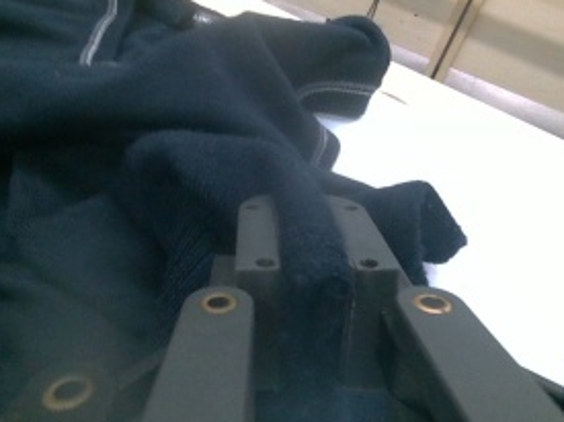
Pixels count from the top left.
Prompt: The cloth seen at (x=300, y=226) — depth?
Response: 9.4cm.

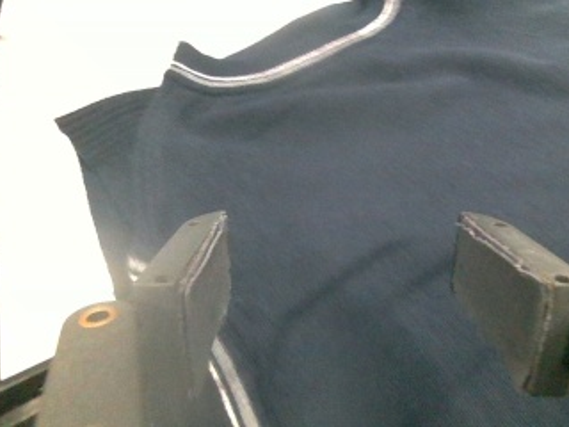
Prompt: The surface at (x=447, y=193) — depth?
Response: 17.7cm.

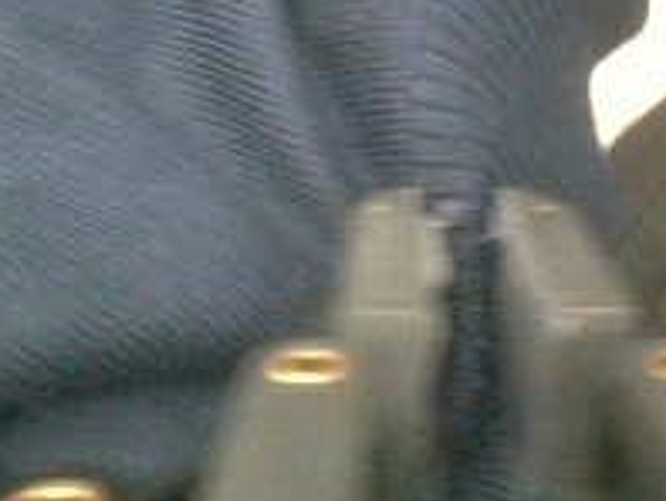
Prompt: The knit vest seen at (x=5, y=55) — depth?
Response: 11.2cm.

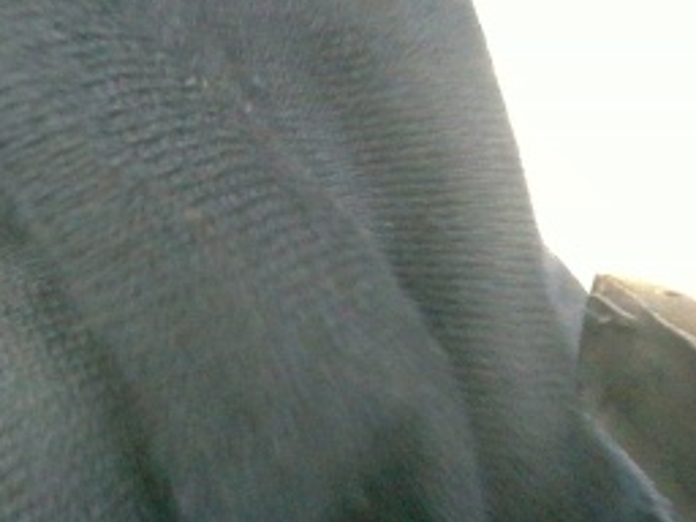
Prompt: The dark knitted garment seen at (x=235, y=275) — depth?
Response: 8.1cm.

